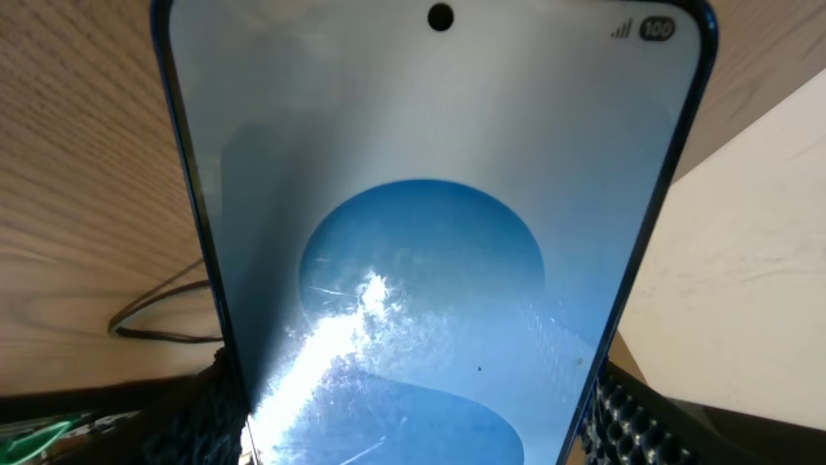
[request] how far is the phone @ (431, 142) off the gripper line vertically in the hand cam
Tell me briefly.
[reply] I'd say 5.6 cm up.
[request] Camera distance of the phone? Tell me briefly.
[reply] Around 6.6 cm.
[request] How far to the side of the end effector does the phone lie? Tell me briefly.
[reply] 0.3 cm to the right or so.
